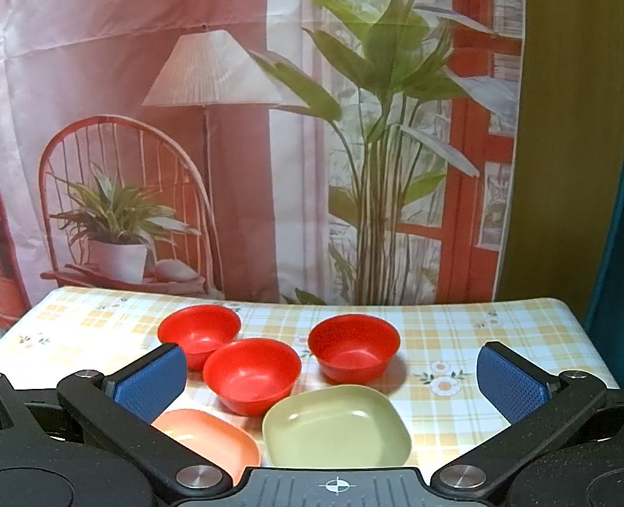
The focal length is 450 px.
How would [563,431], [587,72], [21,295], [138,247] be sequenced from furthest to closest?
1. [21,295]
2. [138,247]
3. [587,72]
4. [563,431]

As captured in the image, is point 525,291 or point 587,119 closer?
point 587,119

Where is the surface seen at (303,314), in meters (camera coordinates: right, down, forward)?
(-0.015, 0.100, 0.737)

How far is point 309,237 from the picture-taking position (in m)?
0.793

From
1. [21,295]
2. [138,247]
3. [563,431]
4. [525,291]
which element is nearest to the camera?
[563,431]

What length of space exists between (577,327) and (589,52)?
0.476 meters

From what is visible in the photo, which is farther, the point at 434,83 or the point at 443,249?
the point at 443,249

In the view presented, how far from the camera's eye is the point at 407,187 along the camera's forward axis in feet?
2.354

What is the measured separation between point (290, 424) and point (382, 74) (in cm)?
51.6

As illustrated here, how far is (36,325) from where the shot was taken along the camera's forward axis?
2.275ft

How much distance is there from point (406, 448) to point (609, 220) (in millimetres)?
627

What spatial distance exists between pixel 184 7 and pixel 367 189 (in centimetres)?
43.7

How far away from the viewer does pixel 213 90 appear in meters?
0.697

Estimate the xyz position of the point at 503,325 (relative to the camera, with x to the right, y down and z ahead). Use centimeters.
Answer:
(30.4, 11.6, 66.5)

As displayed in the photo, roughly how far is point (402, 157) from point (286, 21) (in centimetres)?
28.6

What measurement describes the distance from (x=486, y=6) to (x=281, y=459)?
2.231 ft

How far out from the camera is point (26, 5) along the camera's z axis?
66.3 cm

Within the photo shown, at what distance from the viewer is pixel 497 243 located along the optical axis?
731 millimetres

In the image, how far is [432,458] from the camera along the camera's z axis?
0.449m

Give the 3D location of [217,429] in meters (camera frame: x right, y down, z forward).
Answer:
(-0.109, 0.202, 0.478)

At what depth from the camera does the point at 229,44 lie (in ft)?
2.159

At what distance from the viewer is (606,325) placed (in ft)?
2.053

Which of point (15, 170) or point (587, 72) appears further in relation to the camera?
point (15, 170)
